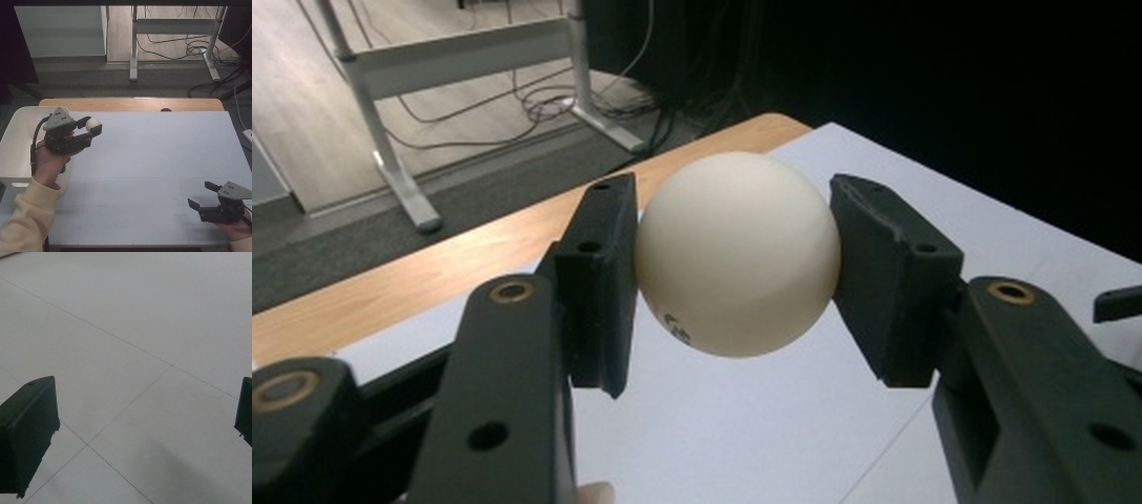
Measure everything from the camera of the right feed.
- Which one is closer to the lens, point [529, 161] or the white ball at [736, 255], in this image?
- The white ball at [736, 255].
- Of the two, point [732, 286] and point [1005, 396], which is closest to the camera?
- Point [1005, 396].
- Figure out whether point [458, 103] or point [554, 164] is nearer the camera.
- Point [554, 164].
- Depth ordering question: point [433, 293] in front of point [877, 115] relative to the camera? Yes or no?
- Yes.
- How distant is point [1005, 396] from the white ball at [736, 255]?
- 51 millimeters.
